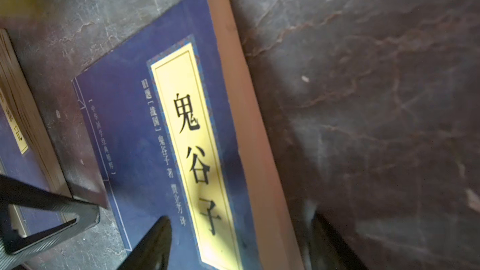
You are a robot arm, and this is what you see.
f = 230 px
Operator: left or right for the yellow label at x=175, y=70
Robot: left
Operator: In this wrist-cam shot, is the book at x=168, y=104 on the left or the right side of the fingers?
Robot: left
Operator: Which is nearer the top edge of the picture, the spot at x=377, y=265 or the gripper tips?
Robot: the gripper tips
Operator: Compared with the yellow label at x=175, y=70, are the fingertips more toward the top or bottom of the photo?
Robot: bottom
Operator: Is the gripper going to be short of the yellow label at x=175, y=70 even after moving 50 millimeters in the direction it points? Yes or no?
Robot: no
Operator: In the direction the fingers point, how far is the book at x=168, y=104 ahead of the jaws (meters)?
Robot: 0.029 meters
